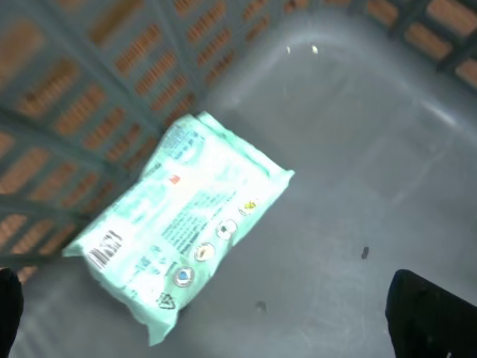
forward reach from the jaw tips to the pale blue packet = 9.9 cm
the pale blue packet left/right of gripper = Left
